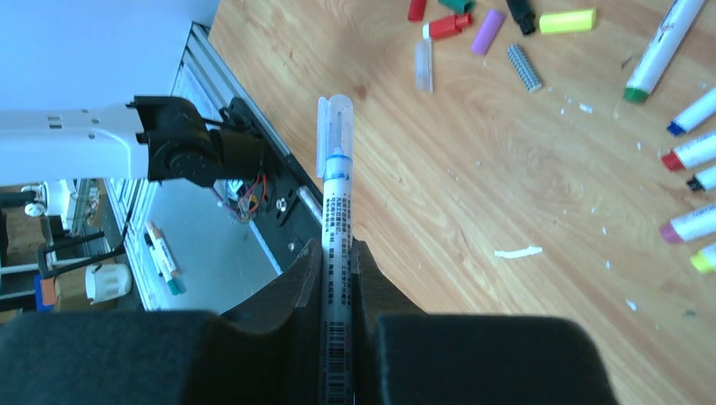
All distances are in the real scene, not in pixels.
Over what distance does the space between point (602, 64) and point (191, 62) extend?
0.613m

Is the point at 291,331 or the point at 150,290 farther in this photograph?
the point at 150,290

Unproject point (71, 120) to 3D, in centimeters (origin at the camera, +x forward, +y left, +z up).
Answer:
(31.9, 25.1, 7.1)

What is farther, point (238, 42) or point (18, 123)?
point (238, 42)

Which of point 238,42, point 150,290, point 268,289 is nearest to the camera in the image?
point 268,289

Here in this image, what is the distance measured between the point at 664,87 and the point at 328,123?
0.198m

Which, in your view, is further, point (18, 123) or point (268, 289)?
point (18, 123)

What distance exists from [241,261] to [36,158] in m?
0.270

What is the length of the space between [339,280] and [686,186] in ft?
0.684

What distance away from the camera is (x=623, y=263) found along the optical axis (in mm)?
220

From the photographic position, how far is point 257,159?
449 mm

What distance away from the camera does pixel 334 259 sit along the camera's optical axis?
123 millimetres

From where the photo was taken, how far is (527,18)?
246 millimetres

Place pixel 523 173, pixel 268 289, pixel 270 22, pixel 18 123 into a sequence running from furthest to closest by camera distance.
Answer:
pixel 270 22 → pixel 18 123 → pixel 523 173 → pixel 268 289

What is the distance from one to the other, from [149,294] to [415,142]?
72.8 centimetres

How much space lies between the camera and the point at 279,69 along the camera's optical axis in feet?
1.485

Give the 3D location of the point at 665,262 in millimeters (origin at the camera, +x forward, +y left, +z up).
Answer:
(207, -180, -36)

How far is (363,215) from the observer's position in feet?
1.194

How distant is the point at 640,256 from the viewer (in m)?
0.215

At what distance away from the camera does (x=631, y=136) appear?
0.216 m

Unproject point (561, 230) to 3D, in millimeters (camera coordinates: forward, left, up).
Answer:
(244, -140, -21)

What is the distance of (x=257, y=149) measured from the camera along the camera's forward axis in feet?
1.470

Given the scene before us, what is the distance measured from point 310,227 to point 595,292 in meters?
0.274
